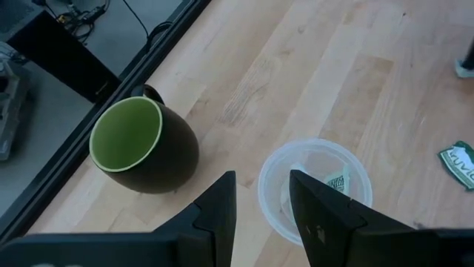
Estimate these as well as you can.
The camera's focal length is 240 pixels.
how far to the sachet at (338, 180) from gripper tips in each direction
Use inches. Round it.
right by 4, down by 3 and forward by 5
